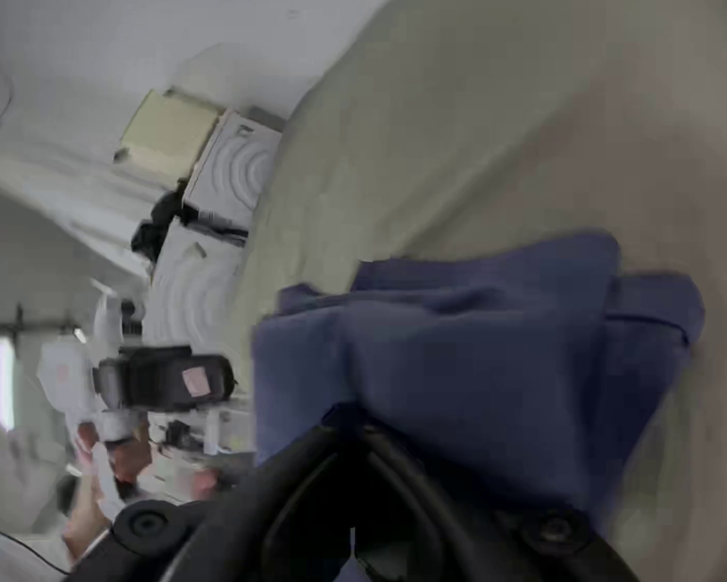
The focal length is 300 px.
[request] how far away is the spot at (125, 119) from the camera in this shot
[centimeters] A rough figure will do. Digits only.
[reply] 104
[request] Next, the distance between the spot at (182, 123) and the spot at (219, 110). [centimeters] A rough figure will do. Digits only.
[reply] 22
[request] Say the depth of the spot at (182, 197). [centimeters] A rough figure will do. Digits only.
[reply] 110
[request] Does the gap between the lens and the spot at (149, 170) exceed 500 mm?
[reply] Yep
